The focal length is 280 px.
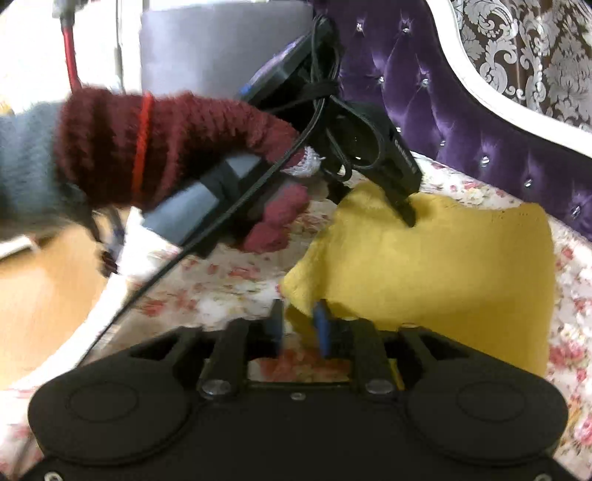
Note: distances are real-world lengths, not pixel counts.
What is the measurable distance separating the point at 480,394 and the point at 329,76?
0.17 metres

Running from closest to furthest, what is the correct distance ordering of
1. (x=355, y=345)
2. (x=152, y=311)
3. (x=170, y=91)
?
(x=355, y=345), (x=152, y=311), (x=170, y=91)

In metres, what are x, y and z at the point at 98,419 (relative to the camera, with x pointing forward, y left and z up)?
(0.035, 0.041, -0.036)

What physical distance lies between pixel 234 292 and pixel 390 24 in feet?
1.95

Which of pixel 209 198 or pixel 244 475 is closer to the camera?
pixel 244 475

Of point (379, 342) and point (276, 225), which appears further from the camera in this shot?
point (276, 225)

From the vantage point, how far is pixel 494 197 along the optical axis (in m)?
0.33

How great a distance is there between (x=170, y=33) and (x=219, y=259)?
44.6 centimetres

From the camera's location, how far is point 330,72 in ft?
0.47

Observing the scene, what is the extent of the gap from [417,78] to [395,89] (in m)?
0.06

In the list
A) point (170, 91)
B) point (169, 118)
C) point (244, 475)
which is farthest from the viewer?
point (170, 91)

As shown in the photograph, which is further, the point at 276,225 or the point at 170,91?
the point at 170,91

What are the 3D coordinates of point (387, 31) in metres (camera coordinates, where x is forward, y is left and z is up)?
(0.433, -0.184, 0.443)

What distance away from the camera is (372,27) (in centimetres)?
44.1

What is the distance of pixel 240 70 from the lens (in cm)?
40.5

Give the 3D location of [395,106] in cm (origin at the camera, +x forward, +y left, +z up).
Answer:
(49.5, -19.7, 28.1)

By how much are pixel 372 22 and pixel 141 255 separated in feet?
2.00

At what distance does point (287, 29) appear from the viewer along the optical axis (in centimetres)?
41.9

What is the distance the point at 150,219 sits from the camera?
5.18 inches

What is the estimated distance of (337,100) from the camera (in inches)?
5.66

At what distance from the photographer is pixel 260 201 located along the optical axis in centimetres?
15.0

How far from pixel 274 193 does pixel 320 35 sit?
109mm

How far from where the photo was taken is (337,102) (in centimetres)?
14.4
